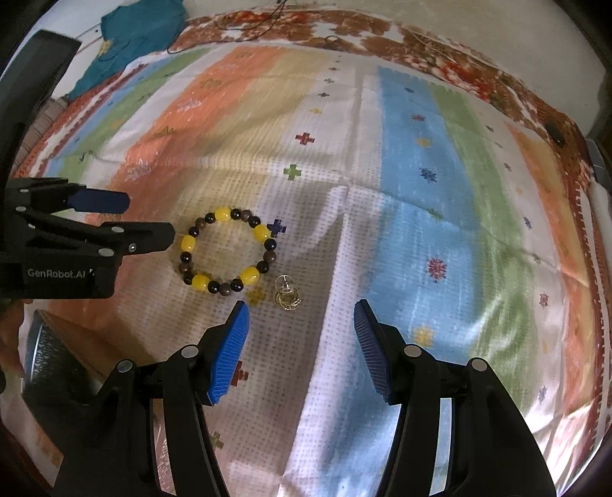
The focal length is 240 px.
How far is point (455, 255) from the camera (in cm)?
18.5
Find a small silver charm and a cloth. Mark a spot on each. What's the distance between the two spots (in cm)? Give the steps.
Small silver charm: pixel (287, 299), depth ≈ 16.4 cm
Cloth: pixel (425, 197), depth ≈ 21.3 cm
Difference across the image ≈ 16.1 cm
Depth difference = 21.3 - 16.4 = 4.9 cm
Total distance = sqrt(difference across the image^2 + depth difference^2) = sqrt(16.1^2 + 4.9^2) = 16.8 cm
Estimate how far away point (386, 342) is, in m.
0.084
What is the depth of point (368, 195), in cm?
19.8
